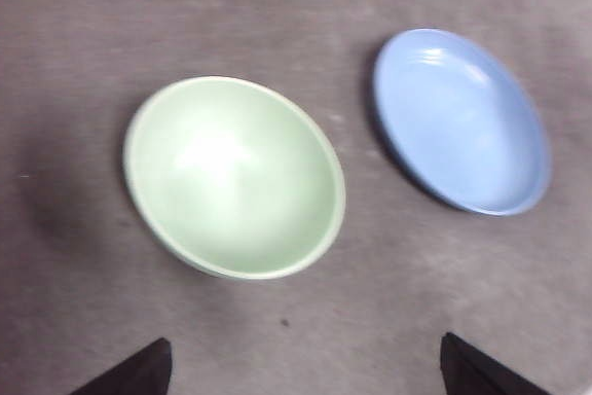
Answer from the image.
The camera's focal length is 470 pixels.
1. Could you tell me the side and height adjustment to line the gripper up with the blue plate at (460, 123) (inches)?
6.1 inches to the right / 0.5 inches up.
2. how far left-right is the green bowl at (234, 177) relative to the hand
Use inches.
2.1 inches to the left.
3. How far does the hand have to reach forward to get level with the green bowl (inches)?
8.9 inches.
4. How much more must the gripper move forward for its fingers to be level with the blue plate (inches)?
14.9 inches.
